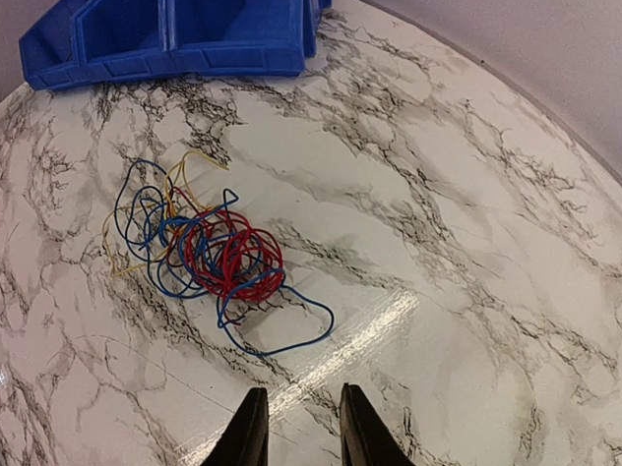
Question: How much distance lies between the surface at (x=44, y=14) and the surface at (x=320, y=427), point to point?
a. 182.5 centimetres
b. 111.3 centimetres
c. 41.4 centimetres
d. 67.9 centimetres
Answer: d

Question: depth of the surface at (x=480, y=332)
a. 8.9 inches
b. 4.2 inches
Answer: a

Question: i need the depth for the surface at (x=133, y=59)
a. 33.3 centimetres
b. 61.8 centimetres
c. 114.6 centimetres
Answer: a

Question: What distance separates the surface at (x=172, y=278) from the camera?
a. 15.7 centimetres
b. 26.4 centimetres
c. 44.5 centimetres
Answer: b

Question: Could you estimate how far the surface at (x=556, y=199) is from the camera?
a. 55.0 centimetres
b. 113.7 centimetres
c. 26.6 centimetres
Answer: c

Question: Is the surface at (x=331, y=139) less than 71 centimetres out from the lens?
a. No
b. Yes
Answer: b

